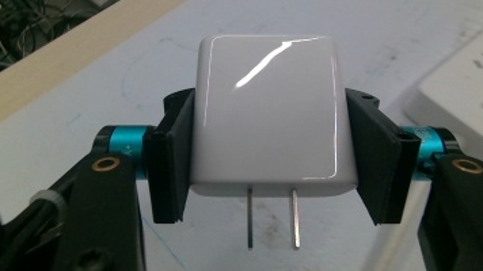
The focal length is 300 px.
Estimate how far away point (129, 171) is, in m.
0.07
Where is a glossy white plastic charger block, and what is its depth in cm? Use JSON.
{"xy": [272, 136], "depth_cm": 9.2}
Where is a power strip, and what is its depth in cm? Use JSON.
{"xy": [470, 99], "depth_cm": 19.8}
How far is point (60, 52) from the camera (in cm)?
32.0
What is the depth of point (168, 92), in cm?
25.8
